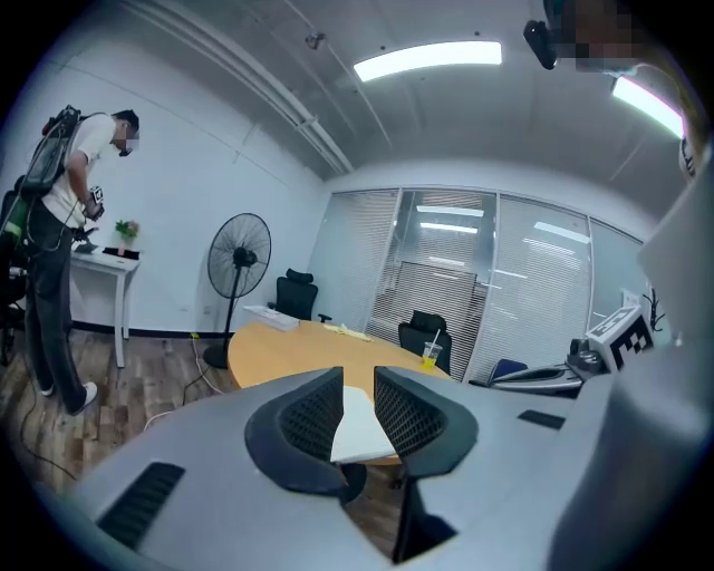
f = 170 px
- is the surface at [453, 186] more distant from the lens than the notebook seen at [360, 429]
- Yes
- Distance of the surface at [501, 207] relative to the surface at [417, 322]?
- 1.4 m
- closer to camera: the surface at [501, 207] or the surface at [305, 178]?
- The surface at [501, 207]
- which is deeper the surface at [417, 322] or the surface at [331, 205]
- The surface at [331, 205]
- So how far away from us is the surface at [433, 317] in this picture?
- 1.3 m
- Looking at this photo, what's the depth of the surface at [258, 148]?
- 1.5 m
